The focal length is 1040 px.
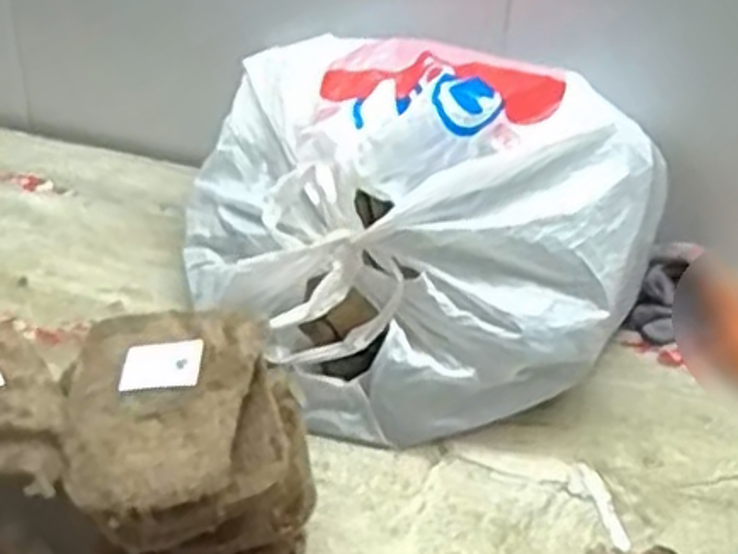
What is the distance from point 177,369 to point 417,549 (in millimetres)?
162

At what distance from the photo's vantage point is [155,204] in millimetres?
822

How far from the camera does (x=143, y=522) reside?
489mm

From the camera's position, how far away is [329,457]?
24.13 inches

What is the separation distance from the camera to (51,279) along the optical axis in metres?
0.739

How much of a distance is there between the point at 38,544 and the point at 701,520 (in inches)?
14.29

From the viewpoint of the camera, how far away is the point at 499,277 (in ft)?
2.019

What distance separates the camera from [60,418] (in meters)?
0.516

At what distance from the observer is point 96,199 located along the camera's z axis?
0.830 meters

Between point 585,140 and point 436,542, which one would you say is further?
point 585,140

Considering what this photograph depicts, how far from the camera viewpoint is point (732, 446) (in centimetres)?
63.7

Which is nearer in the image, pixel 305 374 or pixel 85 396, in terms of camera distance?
pixel 85 396

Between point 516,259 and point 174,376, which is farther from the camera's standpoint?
point 516,259

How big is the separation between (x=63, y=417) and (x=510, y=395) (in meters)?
0.264

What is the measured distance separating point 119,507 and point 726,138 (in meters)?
0.495

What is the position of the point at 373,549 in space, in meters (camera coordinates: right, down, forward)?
(0.002, 0.148, 0.561)

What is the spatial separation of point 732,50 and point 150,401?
0.465 m

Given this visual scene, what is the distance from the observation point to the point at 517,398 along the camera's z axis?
0.635 metres

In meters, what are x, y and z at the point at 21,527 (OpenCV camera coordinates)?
(-0.168, 0.122, 0.507)

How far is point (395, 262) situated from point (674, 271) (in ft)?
0.835

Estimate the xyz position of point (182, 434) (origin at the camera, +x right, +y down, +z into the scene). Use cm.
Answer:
(-8.9, 7.5, 50.0)
